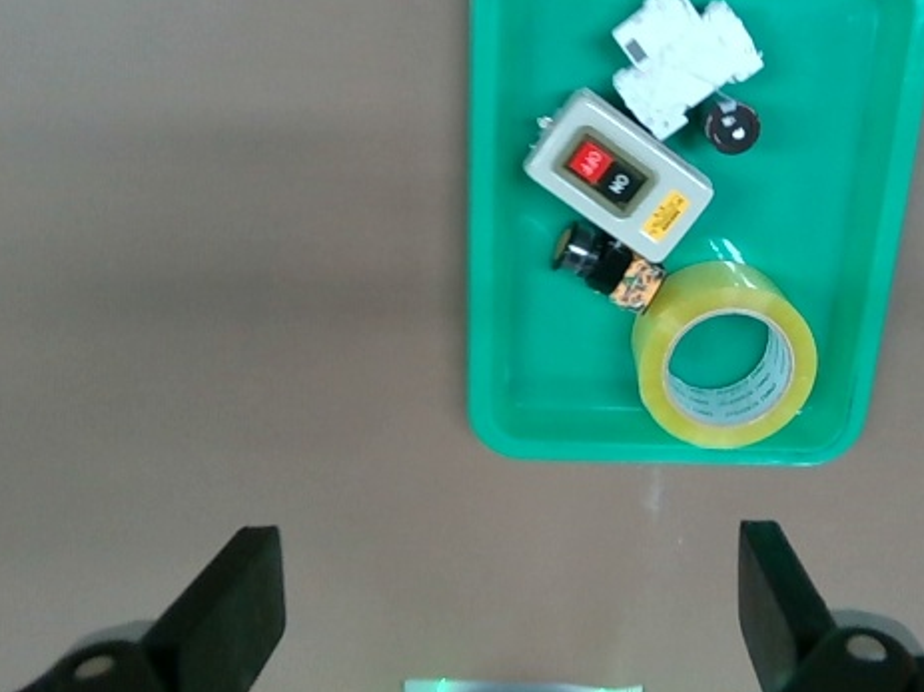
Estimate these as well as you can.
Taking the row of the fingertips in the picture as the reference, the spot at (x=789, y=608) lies below it.
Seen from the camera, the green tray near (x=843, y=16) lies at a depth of 18.0 in.
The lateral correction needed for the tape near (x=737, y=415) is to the right.
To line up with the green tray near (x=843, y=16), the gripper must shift right.
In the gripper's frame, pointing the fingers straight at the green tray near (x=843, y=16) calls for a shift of 6.9 in right and 6.8 in up.
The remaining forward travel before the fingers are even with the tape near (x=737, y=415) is 13.0 in.
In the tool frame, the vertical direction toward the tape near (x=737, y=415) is down.
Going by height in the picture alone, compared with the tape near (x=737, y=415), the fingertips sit lower.
